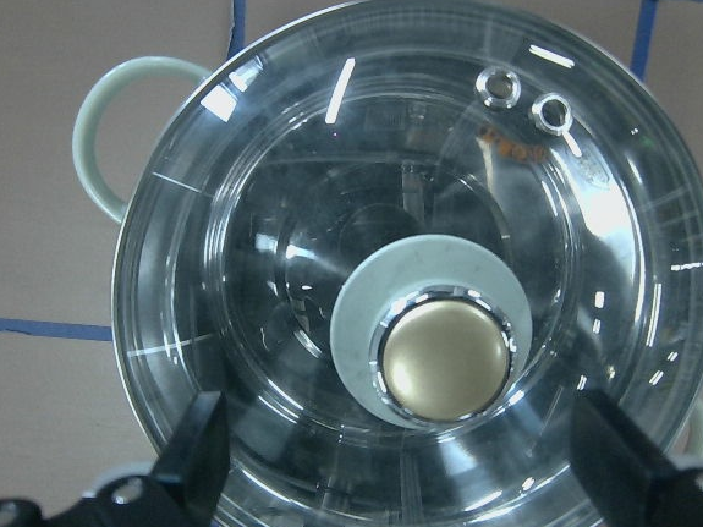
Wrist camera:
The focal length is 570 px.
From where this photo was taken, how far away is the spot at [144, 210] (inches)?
8.7 inches
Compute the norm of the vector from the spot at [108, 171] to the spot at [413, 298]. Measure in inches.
10.0 inches
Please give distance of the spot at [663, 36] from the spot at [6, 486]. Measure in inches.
20.0 inches
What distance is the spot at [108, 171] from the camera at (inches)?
13.7 inches
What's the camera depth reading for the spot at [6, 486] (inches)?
15.2 inches
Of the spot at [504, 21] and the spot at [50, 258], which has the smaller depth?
the spot at [504, 21]
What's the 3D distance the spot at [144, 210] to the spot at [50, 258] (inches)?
6.9 inches
